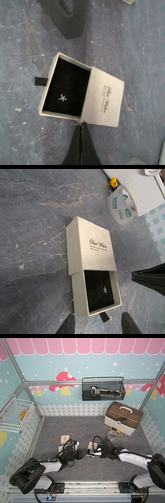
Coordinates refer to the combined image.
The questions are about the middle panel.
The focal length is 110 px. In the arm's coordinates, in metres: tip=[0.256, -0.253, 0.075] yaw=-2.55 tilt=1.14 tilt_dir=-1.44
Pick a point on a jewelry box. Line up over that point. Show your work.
Jewelry box: pixel (91, 246)
Where the gripper would land: (63, 319)
Offset right in the picture ~ 0.011 m
Offset up in the picture ~ 0.092 m
Picture right, in the arm's axes = (cos(yaw), sin(yaw)) = (cos(-2.55), sin(-2.55)) = (-0.830, -0.558)
Picture up, in the arm's axes = (-sin(yaw), cos(yaw)) = (0.558, -0.830)
Move = offset right * picture right + offset up * picture up = 0.011 * (-0.830, -0.558) + 0.092 * (0.558, -0.830) = (0.042, -0.082) m
Goal = tip + move = (0.256, -0.253) + (0.042, -0.082) = (0.298, -0.335) m
Distance to move = sqrt(0.042**2 + (-0.082)**2) = 0.092 m
Lined up to begin with (within 0.02 m)? 0.092 >= 0.02, so no
